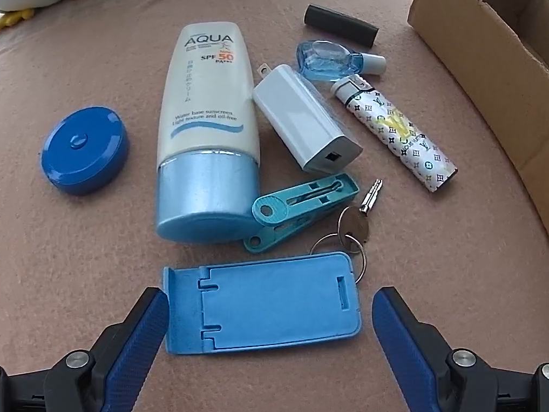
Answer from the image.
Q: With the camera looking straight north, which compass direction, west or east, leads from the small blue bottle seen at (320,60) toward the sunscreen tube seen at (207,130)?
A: West
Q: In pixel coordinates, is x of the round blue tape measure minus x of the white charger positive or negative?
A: Negative
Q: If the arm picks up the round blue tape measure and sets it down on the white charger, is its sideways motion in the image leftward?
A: No
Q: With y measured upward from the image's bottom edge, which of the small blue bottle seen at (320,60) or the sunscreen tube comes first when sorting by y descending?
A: The small blue bottle
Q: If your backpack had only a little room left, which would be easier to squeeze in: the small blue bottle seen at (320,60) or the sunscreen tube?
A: The small blue bottle
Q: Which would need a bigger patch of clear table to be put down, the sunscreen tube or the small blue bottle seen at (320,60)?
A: The sunscreen tube
